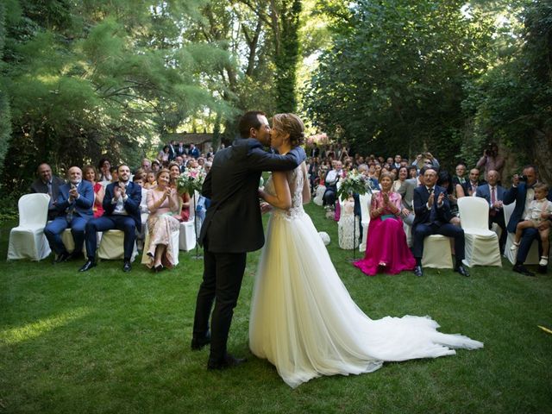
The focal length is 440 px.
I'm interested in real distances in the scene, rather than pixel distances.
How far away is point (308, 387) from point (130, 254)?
4061 millimetres

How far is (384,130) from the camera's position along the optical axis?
15.4 metres

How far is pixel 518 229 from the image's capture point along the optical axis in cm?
641

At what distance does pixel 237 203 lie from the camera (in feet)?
10.3

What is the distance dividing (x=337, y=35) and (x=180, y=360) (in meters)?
12.4

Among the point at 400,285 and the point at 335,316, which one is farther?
the point at 400,285

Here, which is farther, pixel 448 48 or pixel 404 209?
pixel 448 48

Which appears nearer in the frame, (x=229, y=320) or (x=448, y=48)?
(x=229, y=320)

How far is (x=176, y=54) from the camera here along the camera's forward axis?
11461 millimetres

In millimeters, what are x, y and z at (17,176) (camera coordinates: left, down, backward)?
(6399, -758, -10859)

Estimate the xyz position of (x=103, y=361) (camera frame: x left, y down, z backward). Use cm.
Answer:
(135, 122, -344)

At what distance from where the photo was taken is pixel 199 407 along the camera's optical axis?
9.12ft

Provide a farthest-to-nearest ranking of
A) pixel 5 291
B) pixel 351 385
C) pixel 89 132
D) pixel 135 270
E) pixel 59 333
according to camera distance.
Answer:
1. pixel 89 132
2. pixel 135 270
3. pixel 5 291
4. pixel 59 333
5. pixel 351 385

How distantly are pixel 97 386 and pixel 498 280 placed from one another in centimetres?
491

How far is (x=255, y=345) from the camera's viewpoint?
3459mm

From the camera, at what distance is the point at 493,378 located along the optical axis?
3.12 m

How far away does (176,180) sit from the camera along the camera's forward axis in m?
6.75

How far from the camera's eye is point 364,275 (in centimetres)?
600

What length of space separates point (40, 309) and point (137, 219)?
2.22 meters

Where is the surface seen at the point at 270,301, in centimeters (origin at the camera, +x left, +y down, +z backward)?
(4, 71, -330)

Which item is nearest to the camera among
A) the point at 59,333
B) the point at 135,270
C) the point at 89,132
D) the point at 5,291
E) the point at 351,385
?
the point at 351,385

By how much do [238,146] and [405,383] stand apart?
2012 millimetres

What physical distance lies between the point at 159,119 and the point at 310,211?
5.06 m
